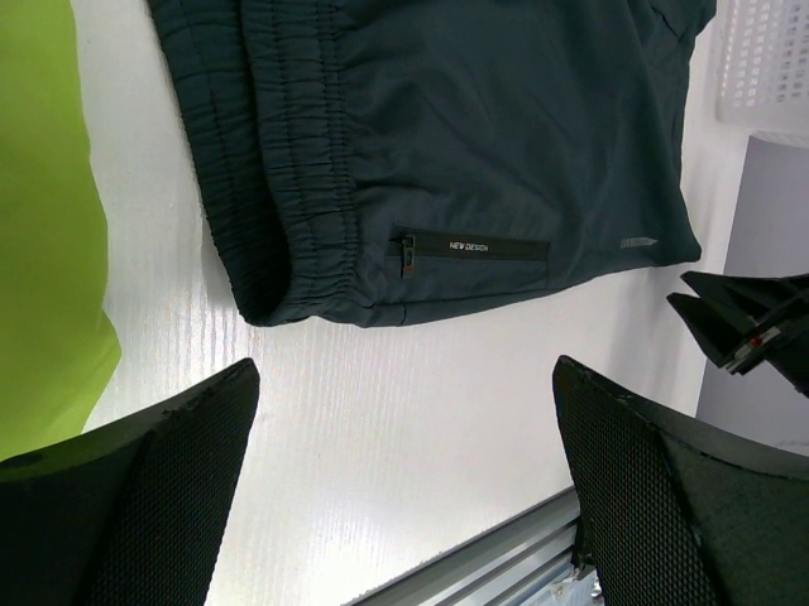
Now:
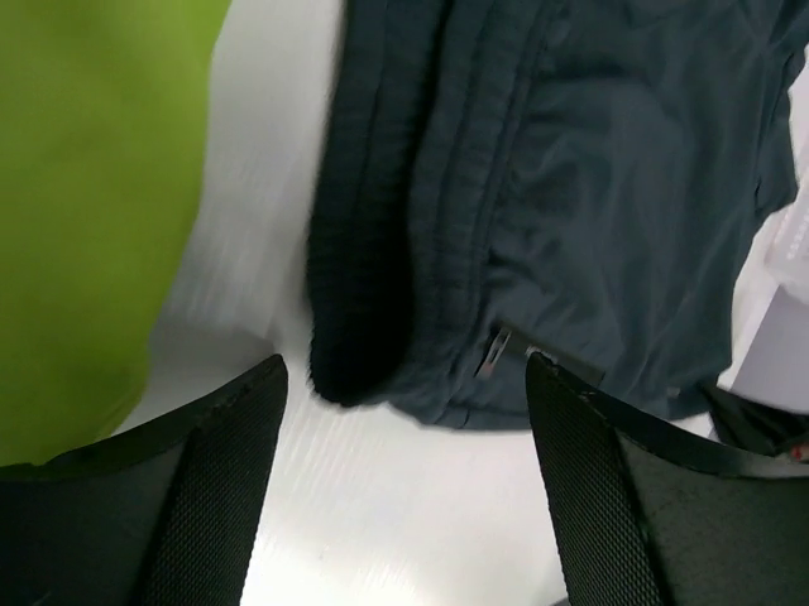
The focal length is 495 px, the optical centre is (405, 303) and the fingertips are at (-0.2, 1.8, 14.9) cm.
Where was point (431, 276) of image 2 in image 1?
[298, 213]
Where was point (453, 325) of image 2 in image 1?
[332, 244]
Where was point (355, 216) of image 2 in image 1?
[235, 190]
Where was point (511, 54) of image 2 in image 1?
[306, 27]
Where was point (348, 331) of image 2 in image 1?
[257, 273]
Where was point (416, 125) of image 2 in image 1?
[251, 111]
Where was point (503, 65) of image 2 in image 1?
[303, 37]
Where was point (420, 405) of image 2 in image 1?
[343, 312]
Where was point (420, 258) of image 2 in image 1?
[283, 204]
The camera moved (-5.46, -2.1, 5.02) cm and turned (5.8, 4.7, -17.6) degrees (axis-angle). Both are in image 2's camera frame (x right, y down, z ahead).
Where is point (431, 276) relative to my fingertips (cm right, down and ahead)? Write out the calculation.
Match in image 1: (298, 213)
Lens distortion: small
Without the rotation = (298, 213) rotated by (-5.8, -4.7, 17.6) degrees = (282, 228)
Disparity in x = 282 - 431 = -149 px
Pixels from centre = 282 - 405 = -123 px
Depth = (focal length · move right - pixels from centre · move ahead) / disparity = (495 · (-5.46) - (-123) · 5.02) / (-149) = (-2702.7 - (-617.46)) / (-149) = -2085.24 / (-149) = 14.0 cm
Right of the camera = (x - centre x) · depth / focal length = (431 - 405) · 14.0 / 495 = 0.7 cm
Down from the camera = (y - centre y) · depth / focal length = (276 - 303) · 14.0 / 495 = -0.8 cm
From the fingertips = (right, down, depth) - fingertips = (0.7, -0.8, 14.0) - (-0.2, 1.8, 14.9) = (0.9, -2.6, -0.9) cm
Between the fingers? no
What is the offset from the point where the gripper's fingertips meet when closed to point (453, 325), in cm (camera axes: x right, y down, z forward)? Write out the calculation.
Match in image 1: (332, 244)
Lens distortion: small
Without the rotation = (332, 244) rotated by (-5.8, -4.7, 17.6) degrees = (305, 268)
Disparity in x = 305 - 453 = -148 px
Pixels from centre = 305 - 405 = -100 px
Depth = (focal length · move right - pixels from centre · move ahead) / disparity = (495 · (-5.46) - (-100) · 5.02) / (-148) = (-2702.7 - (-502)) / (-148) = -2200.7 / (-148) = 14.9 cm
Right of the camera = (x - centre x) · depth / focal length = (453 - 405) · 14.9 / 495 = 1.4 cm
Down from the camera = (y - centre y) · depth / focal length = (325 - 303) · 14.9 / 495 = 0.7 cm
From the fingertips = (right, down, depth) - fingertips = (1.4, 0.7, 14.9) - (-0.2, 1.8, 14.9) = (1.6, -1.1, 0.0) cm
Between the fingers? maybe
